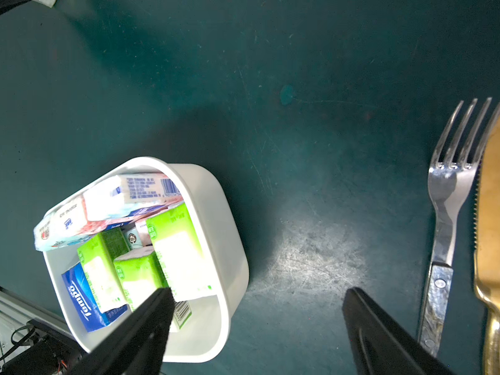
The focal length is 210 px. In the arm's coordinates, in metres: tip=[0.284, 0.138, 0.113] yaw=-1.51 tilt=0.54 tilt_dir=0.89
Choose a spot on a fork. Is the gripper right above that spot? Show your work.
Fork: at (452, 173)
Going straight down, the gripper lands at: (302, 232)
Gap right in the picture ~ 0.100 m
Gap up in the picture ~ 0.053 m
Picture right, in the arm's axes = (cos(yaw), sin(yaw)) = (cos(-1.51), sin(-1.51)) = (0.061, -0.998)
Picture up, in the arm's axes = (-sin(yaw), cos(yaw)) = (0.998, 0.061)
Move = gap right * picture right + gap up * picture up = 0.100 * (0.061, -0.998) + 0.053 * (0.998, 0.061) = (0.059, -0.097) m
Target = tip + move = (0.284, 0.138) + (0.059, -0.097) = (0.343, 0.041) m
Distance to move = sqrt(0.059**2 + (-0.097)**2) = 0.114 m
Lined up (within 0.02 m)? 0.114 >= 0.02, so no
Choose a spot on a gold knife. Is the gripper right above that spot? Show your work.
Gold knife: at (496, 207)
Going straight down, the gripper lands at: (302, 232)
Gap right in the picture ~ 0.125 m
Gap up in the picture ~ 0.032 m
Picture right, in the arm's axes = (cos(yaw), sin(yaw)) = (cos(-1.51), sin(-1.51)) = (0.061, -0.998)
Picture up, in the arm's axes = (-sin(yaw), cos(yaw)) = (0.998, 0.061)
Move = gap right * picture right + gap up * picture up = 0.125 * (0.061, -0.998) + 0.032 * (0.998, 0.061) = (0.040, -0.123) m
Target = tip + move = (0.284, 0.138) + (0.040, -0.123) = (0.324, 0.015) m
Distance to move = sqrt(0.040**2 + (-0.123)**2) = 0.129 m
Lined up (within 0.02 m)? 0.129 >= 0.02, so no
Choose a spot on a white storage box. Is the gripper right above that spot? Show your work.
White storage box: at (196, 344)
Going straight down, the gripper lands at: (302, 232)
Gap right in the picture ~ -0.080 m
Gap up in the picture ~ -0.090 m
Picture right, in the arm's axes = (cos(yaw), sin(yaw)) = (cos(-1.51), sin(-1.51)) = (0.061, -0.998)
Picture up, in the arm's axes = (-sin(yaw), cos(yaw)) = (0.998, 0.061)
Move = gap right * picture right + gap up * picture up = -0.080 * (0.061, -0.998) + (-0.090) * (0.998, 0.061) = (-0.095, 0.074) m
Target = tip + move = (0.284, 0.138) + (-0.095, 0.074) = (0.189, 0.212) m
Distance to move = sqrt((-0.095)**2 + 0.074**2) = 0.120 m
Lined up (within 0.02 m)? 0.120 >= 0.02, so no
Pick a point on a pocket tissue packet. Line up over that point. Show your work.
Pocket tissue packet: at (96, 319)
Going straight down, the gripper lands at: (302, 232)
Gap right in the picture ~ -0.220 m
Gap up in the picture ~ -0.111 m
Picture right, in the arm's axes = (cos(yaw), sin(yaw)) = (cos(-1.51), sin(-1.51)) = (0.061, -0.998)
Picture up, in the arm's axes = (-sin(yaw), cos(yaw)) = (0.998, 0.061)
Move = gap right * picture right + gap up * picture up = -0.220 * (0.061, -0.998) + (-0.111) * (0.998, 0.061) = (-0.124, 0.213) m
Target = tip + move = (0.284, 0.138) + (-0.124, 0.213) = (0.160, 0.351) m
Distance to move = sqrt((-0.124)**2 + 0.213**2) = 0.246 m
Lined up before moving (within 0.02 m)? 0.246 >= 0.02, so no
